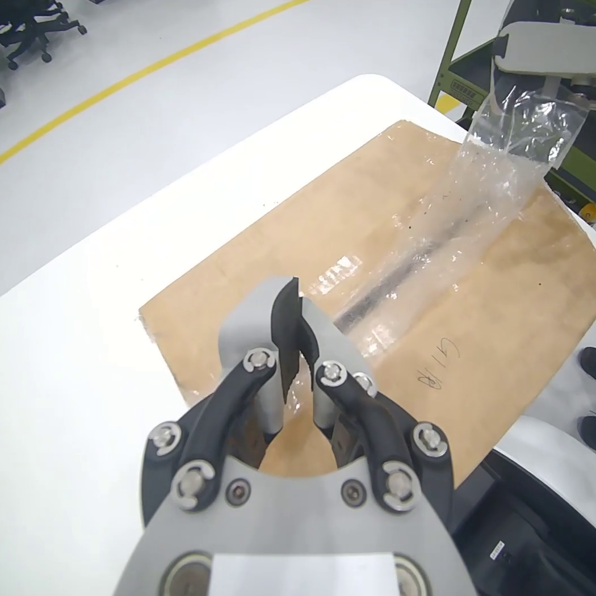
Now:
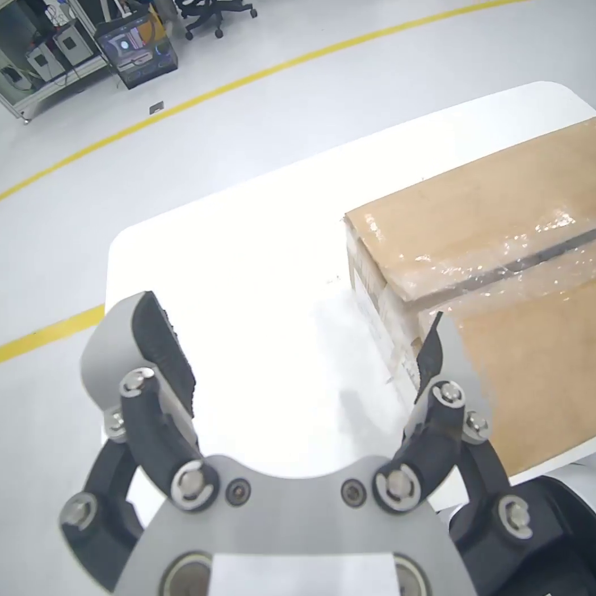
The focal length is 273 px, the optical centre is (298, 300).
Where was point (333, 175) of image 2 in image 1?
[172, 221]
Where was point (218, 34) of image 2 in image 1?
[46, 58]
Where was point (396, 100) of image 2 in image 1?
[252, 103]
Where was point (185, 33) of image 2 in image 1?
[8, 63]
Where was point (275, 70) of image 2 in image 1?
[118, 87]
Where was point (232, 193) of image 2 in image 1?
[61, 266]
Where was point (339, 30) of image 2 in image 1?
[178, 36]
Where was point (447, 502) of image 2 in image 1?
hidden
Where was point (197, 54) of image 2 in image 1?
[25, 85]
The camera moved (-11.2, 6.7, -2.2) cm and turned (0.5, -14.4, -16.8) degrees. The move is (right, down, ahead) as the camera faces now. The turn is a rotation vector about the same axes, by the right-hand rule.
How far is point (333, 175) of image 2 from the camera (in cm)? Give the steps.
Same point in image 1: (172, 221)
Lens distortion: small
With the camera's turn undone = (172, 221) rotated by (-0.5, 14.4, 16.8) degrees = (272, 208)
Parallax in x = 272 - 333 = -61 px
Pixels from centre = 272 - 298 = -26 px
Depth = (focal length · move right - pixels from centre · move ahead) / parallax = (273 · (-11.2) - (-26) · (-2.2)) / (-61) = (-3057.6 - 57.2) / (-61) = -3114.8 / (-61) = 51.1 cm
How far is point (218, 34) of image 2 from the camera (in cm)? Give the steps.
Same point in image 1: (46, 58)
Lens distortion: too large to triangulate
Estimated depth ≈ 216.2 cm
